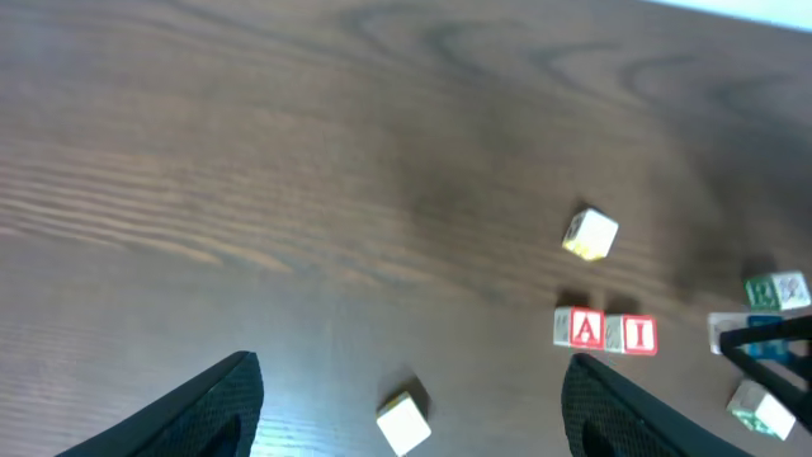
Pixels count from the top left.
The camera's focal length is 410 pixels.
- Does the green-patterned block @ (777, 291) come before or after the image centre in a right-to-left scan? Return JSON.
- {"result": "before"}
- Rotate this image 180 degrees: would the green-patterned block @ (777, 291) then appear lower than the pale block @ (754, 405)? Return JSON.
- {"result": "yes"}
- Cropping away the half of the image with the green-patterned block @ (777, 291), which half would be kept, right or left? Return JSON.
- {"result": "left"}
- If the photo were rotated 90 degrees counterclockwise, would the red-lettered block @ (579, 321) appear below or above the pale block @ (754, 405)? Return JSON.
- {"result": "below"}
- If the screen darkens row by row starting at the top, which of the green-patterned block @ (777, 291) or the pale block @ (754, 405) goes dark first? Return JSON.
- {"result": "the green-patterned block"}
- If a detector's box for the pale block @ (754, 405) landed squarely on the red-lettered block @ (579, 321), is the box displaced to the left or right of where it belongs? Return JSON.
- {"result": "left"}
